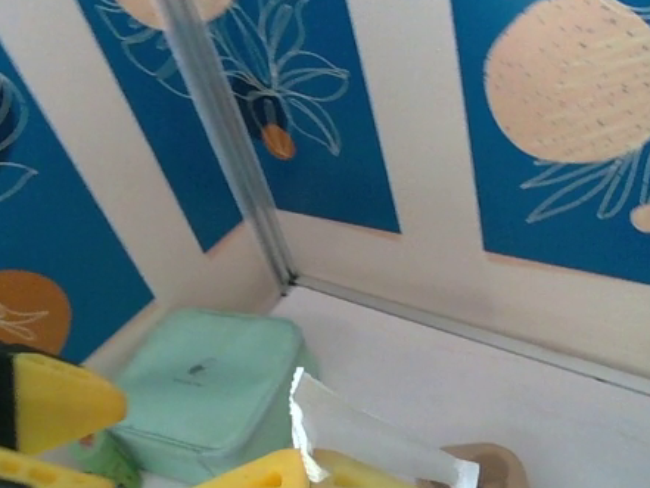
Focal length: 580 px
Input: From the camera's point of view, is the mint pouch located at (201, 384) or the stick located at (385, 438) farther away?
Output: the mint pouch
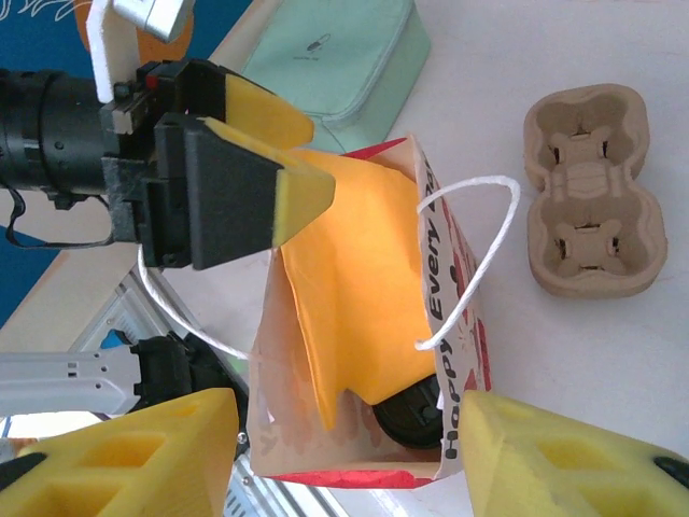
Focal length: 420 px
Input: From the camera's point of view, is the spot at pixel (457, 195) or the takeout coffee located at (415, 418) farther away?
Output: the spot at pixel (457, 195)
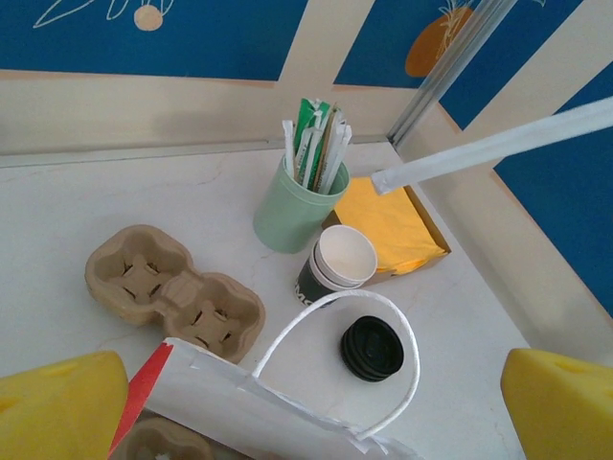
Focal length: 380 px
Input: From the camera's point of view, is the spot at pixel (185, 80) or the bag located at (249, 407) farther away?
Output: the spot at pixel (185, 80)
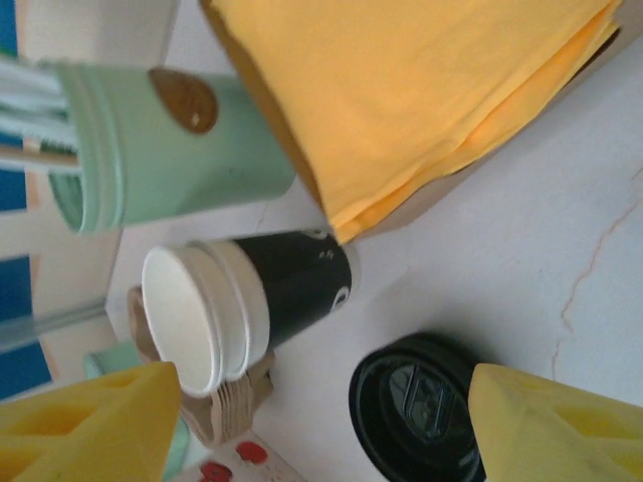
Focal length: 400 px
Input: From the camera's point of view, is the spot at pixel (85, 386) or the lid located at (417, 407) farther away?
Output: the lid located at (417, 407)
